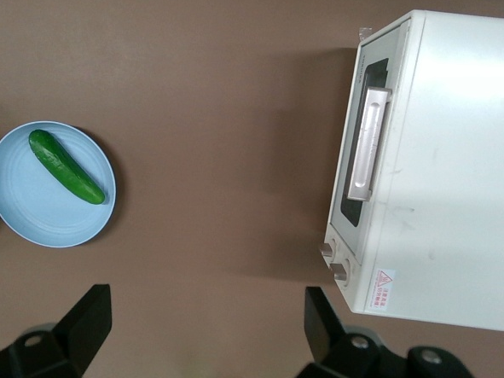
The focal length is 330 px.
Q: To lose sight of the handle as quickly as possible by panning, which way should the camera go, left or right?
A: Left
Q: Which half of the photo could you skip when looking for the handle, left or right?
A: Left
